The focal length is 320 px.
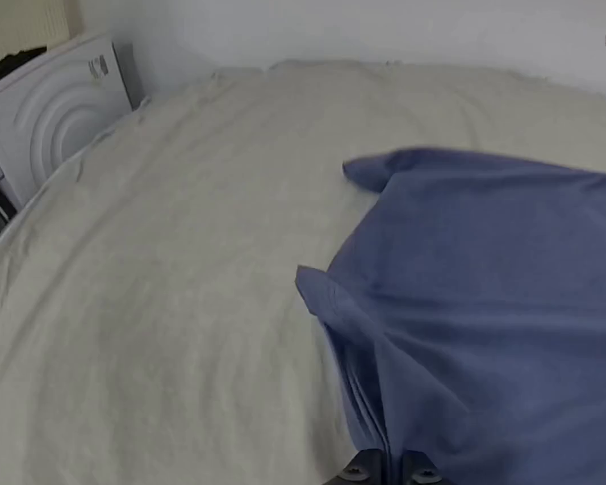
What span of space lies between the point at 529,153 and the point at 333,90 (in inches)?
14.52

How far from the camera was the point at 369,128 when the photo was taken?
14.87 inches

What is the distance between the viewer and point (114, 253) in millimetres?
303

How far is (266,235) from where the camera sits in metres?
0.260

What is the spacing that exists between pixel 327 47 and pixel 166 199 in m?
0.817

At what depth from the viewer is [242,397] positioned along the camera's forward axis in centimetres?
16.5

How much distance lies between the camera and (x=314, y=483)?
0.401 feet

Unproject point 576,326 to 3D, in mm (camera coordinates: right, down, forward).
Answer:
(152, 42, 131)

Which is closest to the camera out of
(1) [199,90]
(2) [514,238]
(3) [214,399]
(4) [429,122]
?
(3) [214,399]

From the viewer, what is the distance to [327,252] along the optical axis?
23.0cm

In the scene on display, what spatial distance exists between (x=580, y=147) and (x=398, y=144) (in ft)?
0.794

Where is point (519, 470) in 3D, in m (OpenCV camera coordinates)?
(0.094, 0.102, 0.096)

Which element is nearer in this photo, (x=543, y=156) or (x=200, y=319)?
(x=200, y=319)

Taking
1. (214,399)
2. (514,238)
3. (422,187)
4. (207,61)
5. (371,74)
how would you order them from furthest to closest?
1. (207,61)
2. (371,74)
3. (422,187)
4. (514,238)
5. (214,399)

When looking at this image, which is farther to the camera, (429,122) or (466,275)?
(429,122)

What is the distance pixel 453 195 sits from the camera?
0.793ft

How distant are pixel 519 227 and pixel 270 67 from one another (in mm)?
895

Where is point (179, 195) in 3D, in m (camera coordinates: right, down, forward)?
(-0.137, -0.055, 0.350)

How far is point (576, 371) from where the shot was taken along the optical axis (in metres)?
0.120

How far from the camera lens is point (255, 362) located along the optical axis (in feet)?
0.588

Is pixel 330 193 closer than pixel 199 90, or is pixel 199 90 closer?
pixel 330 193

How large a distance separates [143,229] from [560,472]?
0.383 meters

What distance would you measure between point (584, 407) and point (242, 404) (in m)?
0.187
